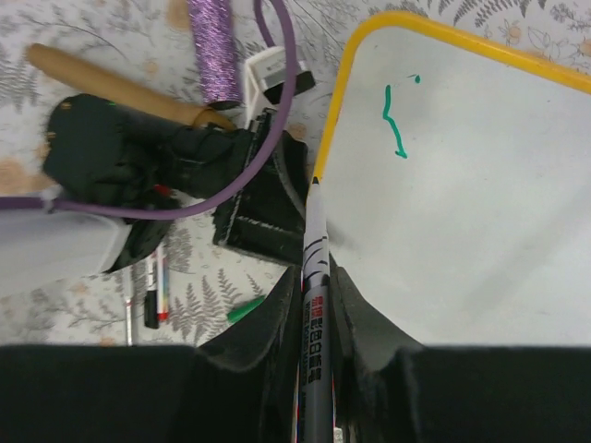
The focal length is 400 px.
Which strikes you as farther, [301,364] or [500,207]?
[500,207]

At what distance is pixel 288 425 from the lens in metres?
0.08

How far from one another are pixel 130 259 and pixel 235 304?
115 mm

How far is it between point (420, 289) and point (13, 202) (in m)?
0.28

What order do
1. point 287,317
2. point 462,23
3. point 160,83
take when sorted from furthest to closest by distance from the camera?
point 160,83, point 462,23, point 287,317

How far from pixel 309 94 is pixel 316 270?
31.0 cm

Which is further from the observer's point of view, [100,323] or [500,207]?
[100,323]

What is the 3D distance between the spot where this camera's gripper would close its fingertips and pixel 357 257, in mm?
158

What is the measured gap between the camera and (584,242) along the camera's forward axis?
0.22 meters

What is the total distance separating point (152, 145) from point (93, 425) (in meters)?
0.29

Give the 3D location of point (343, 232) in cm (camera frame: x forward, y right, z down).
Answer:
(29.0, 3.6, 0.8)

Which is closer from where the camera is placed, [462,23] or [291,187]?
[291,187]

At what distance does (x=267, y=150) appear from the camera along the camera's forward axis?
24.6 cm

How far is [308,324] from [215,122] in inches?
11.66

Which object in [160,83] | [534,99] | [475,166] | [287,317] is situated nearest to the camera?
[287,317]

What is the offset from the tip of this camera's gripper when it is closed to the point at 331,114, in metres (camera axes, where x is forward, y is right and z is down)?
(0.078, 0.013, -0.081)

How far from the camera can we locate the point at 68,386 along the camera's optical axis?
3.3 centimetres

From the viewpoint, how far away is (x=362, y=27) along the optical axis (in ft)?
0.62

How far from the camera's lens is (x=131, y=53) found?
43.4cm

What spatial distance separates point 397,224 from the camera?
26.4 centimetres

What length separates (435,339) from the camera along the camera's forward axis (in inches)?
13.20

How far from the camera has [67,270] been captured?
290 millimetres

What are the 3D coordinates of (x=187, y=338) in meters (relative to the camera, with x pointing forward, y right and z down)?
(0.425, -0.113, 0.123)

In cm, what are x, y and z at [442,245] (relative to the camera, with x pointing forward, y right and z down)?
(26.0, 9.8, 1.6)

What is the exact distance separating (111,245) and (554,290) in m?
0.32

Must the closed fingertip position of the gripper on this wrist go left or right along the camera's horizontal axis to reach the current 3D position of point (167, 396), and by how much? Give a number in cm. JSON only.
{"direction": "left", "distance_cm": 1.8}

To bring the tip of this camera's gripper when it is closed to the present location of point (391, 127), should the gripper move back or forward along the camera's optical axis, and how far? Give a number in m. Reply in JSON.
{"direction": "forward", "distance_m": 0.068}
